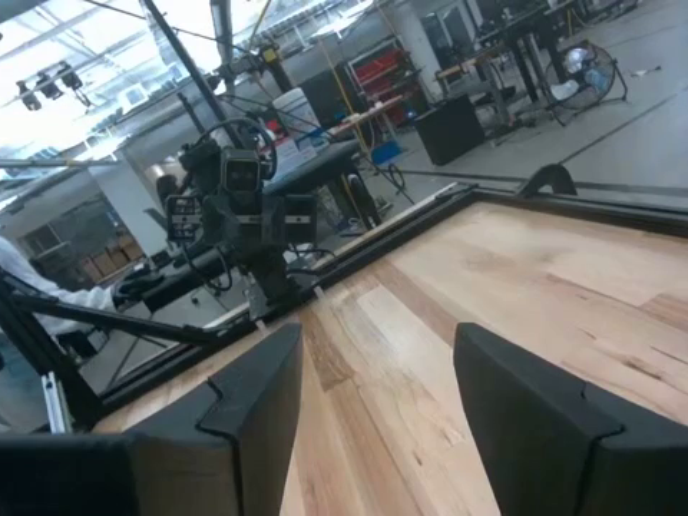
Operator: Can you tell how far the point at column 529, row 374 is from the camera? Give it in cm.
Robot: 7.8
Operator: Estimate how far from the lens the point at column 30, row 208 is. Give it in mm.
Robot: 4293
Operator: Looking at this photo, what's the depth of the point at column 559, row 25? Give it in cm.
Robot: 451.2
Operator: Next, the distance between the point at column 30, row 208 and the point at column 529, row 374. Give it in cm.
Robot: 518.6
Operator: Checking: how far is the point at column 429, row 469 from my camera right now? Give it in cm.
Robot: 33.1
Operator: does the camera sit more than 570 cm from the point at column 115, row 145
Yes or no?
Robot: No
